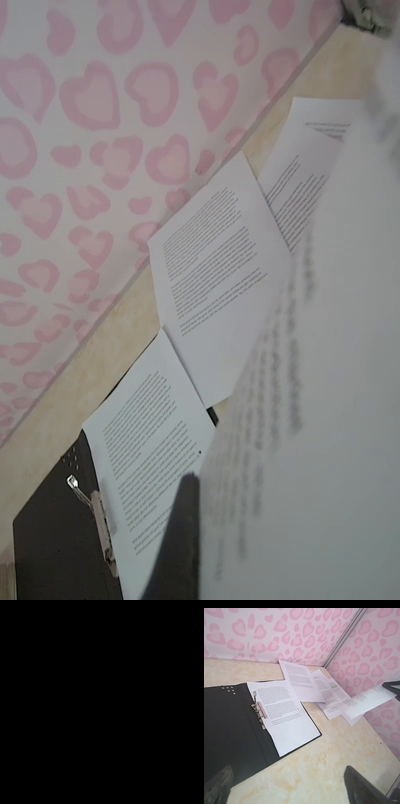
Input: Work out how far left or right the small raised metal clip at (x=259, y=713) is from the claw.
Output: left 9.7 centimetres
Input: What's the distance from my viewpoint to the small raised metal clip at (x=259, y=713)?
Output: about 42.3 centimetres
